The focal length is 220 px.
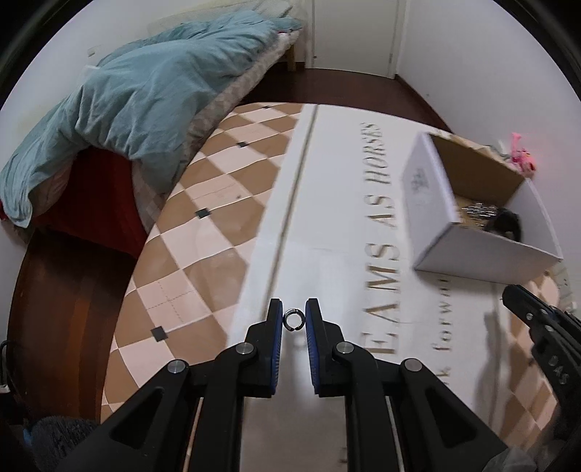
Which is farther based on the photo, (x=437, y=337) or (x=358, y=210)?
(x=358, y=210)

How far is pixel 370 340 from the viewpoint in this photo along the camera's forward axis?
0.484 feet

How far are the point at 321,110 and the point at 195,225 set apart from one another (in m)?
0.27

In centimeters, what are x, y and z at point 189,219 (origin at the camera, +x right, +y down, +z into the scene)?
(-10.3, -2.7, 20.6)

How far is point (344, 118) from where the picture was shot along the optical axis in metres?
0.30

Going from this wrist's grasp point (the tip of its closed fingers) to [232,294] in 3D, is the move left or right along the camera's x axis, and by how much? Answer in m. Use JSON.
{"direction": "left", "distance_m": 0.046}

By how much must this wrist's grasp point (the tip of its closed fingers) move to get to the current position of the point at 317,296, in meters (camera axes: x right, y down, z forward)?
(0.020, 0.003, 0.036)

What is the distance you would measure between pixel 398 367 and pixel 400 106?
72.67 inches

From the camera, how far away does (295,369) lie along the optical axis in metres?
0.14

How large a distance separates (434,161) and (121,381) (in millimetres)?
325

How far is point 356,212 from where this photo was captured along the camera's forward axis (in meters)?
0.21

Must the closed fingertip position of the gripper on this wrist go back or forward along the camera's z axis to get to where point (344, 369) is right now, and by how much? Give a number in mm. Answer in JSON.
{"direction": "back", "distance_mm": 66}

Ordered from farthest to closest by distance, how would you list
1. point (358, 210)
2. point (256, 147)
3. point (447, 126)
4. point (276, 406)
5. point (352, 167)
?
1. point (447, 126)
2. point (256, 147)
3. point (352, 167)
4. point (358, 210)
5. point (276, 406)

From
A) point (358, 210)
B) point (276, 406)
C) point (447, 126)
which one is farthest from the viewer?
point (447, 126)

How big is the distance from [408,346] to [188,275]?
18.9cm

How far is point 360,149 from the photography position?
0.850 feet

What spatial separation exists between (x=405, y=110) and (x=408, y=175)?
1.59 metres

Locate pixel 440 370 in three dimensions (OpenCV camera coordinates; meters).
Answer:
(0.120, 0.099, 0.129)

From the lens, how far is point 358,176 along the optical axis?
23.2cm

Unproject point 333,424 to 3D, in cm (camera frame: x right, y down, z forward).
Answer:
(3.0, 12.4, 11.7)

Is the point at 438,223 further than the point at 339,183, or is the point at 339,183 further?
the point at 339,183

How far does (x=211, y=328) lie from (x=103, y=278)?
2.802 ft

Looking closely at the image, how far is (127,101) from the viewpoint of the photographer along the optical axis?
0.615ft

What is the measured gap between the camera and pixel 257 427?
0.12 m

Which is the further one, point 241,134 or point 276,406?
point 241,134

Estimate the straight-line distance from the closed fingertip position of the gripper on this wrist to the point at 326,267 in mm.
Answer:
59

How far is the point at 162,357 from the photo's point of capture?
14.0 cm
